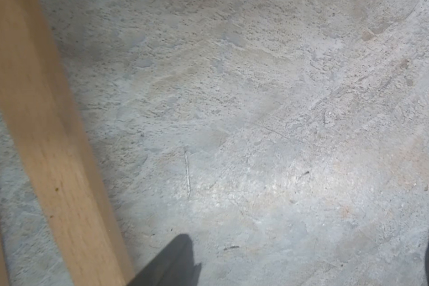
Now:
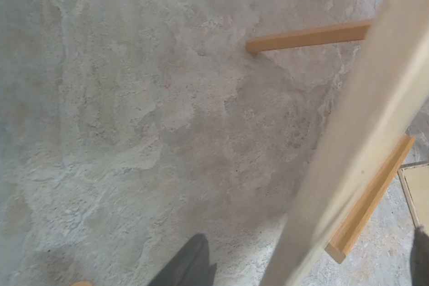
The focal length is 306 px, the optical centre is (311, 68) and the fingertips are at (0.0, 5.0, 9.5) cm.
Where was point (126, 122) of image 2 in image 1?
out of view
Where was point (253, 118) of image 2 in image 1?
out of view
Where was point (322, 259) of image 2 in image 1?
[410, 93]
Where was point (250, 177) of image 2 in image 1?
out of view
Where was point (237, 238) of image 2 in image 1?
[294, 5]
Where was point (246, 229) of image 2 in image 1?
out of view
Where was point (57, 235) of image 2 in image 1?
out of view
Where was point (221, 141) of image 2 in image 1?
out of view
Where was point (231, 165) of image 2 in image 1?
out of view
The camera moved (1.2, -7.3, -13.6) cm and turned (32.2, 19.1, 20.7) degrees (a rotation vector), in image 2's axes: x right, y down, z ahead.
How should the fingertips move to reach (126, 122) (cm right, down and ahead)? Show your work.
Match in image 1: out of view, so can't triangulate
Depth ≈ 27.1 cm
Right of the camera ≈ -16.4 cm
Down from the camera ≈ 4.5 cm
From the fingertips = (right, down, depth) − fingertips = (-16.4, 4.5, 27.1) − (0.0, 5.0, 9.5) = (-16.4, -0.5, 17.6) cm
Between the fingers? no
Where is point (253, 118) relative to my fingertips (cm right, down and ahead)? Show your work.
Match in image 1: out of view, so can't triangulate
Depth ≈ 34.6 cm
Right of the camera ≈ -6.6 cm
Down from the camera ≈ 5.3 cm
From the fingertips = (right, down, depth) − fingertips = (-6.6, 5.3, 34.6) − (0.0, 5.0, 9.5) = (-6.6, 0.3, 25.1) cm
Between the fingers? no
